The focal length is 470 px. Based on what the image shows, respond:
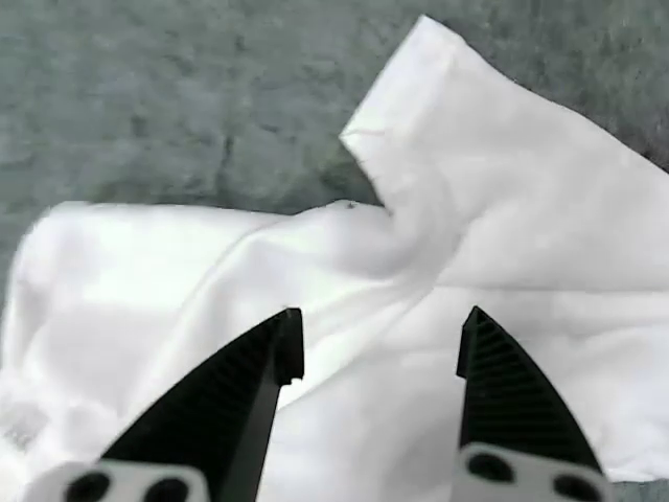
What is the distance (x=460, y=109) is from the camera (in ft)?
0.583

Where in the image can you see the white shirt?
(503,178)

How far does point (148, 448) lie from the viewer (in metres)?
0.082

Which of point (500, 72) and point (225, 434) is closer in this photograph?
point (225, 434)

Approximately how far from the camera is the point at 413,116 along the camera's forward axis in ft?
0.588

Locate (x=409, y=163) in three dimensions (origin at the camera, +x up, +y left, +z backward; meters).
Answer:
(0.031, -0.033, -0.182)

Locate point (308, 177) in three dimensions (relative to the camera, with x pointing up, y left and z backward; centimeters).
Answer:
(2.7, 0.5, -18.7)

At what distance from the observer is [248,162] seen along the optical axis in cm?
18.3

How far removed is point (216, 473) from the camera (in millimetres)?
78

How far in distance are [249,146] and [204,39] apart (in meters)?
0.041

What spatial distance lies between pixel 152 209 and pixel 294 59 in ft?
0.256

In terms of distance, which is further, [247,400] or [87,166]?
[87,166]

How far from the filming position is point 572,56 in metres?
0.181

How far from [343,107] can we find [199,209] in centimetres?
6.8

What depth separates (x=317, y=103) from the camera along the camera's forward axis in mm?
180

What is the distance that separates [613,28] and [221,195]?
0.531 ft

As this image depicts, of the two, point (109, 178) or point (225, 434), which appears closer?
point (225, 434)

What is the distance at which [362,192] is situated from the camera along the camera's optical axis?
19.0cm
